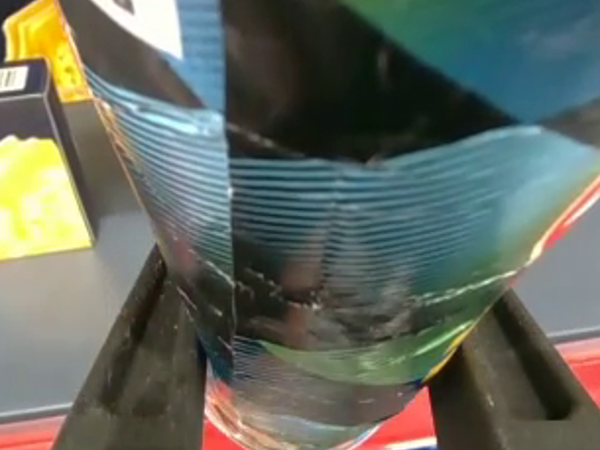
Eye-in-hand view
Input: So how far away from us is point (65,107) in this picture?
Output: 44.7 cm from the camera.
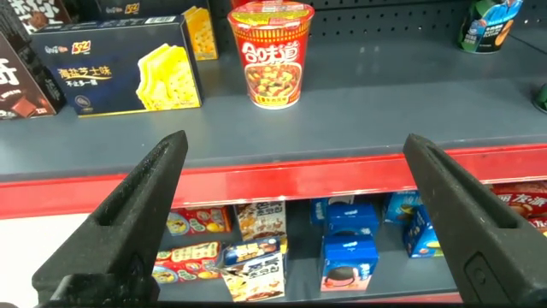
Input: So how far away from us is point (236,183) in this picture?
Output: 28.5 cm from the camera.
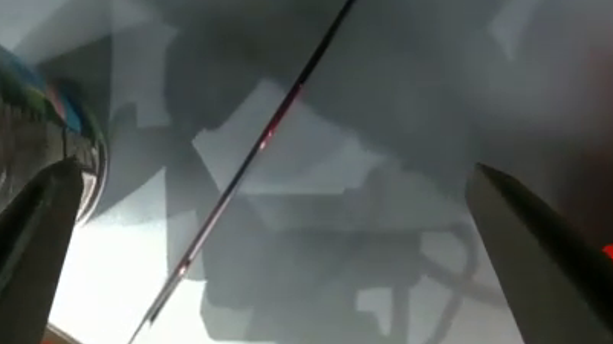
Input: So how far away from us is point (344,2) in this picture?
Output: 21.9 cm from the camera.
